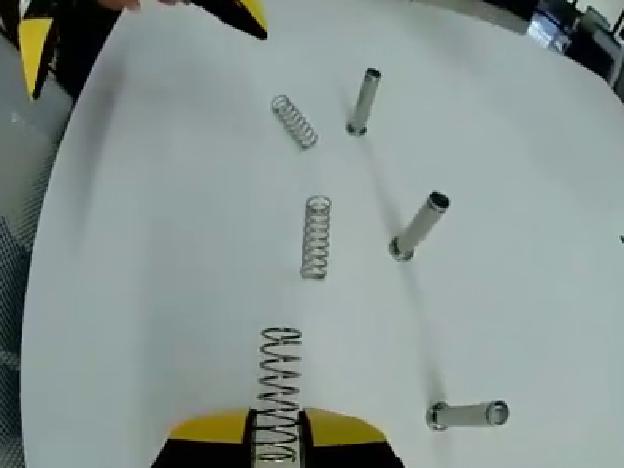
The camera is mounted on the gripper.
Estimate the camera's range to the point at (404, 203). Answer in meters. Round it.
0.24 meters

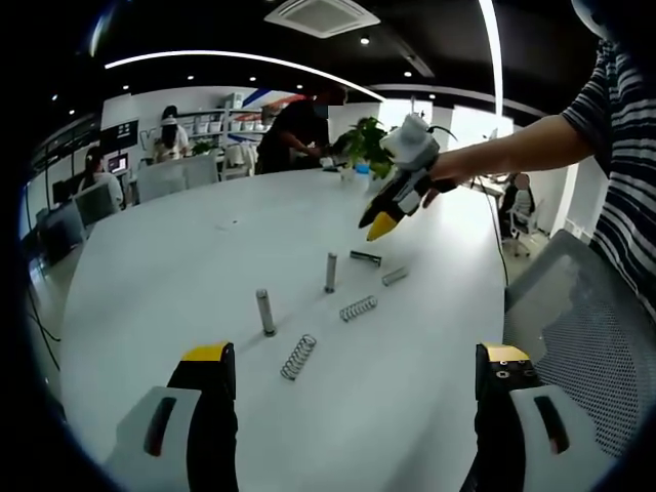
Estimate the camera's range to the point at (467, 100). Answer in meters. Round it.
2.93 meters

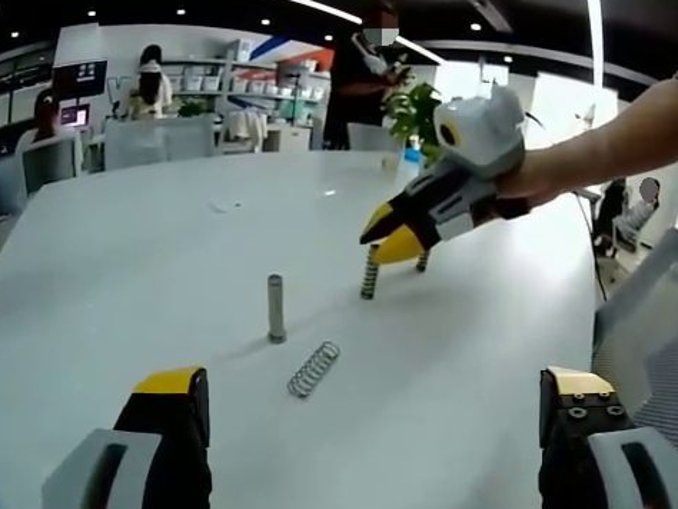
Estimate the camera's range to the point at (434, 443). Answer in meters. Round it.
0.16 meters

